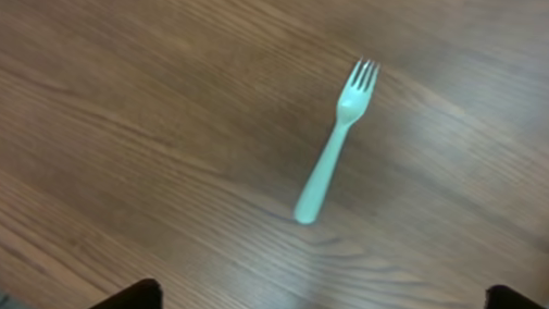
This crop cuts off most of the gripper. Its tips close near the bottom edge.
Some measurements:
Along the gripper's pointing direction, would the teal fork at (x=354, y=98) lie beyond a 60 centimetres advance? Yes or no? No
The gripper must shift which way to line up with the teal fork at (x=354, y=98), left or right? Right
